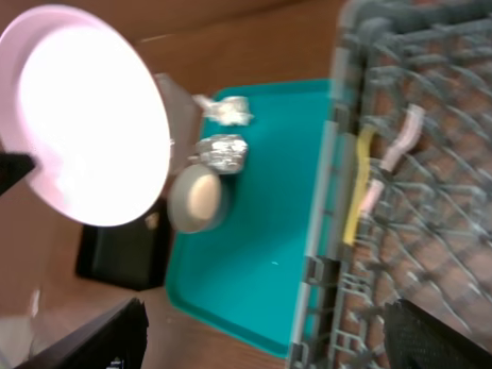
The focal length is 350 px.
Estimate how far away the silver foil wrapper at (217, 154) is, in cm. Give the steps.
Physical size ≈ 8.7 cm
Edge pixels: (198, 154), (246, 154)
Size in pixels = 246 − 198 = 48 px
Depth = focal length × physical size ÷ size in pixels = 350 × 8.7 ÷ 48 = 63.4 cm
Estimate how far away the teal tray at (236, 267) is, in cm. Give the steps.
Physical size ≈ 41.5 cm
Edge pixels: (224, 331), (271, 84)
Size in pixels = √((271 − 224)² + (331 − 84)²) = 251 px
Depth = focal length × physical size ÷ size in pixels = 350 × 41.5 ÷ 251 = 57.9 cm
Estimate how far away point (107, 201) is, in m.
0.319
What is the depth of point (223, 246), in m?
0.590
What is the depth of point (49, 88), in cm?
29.9
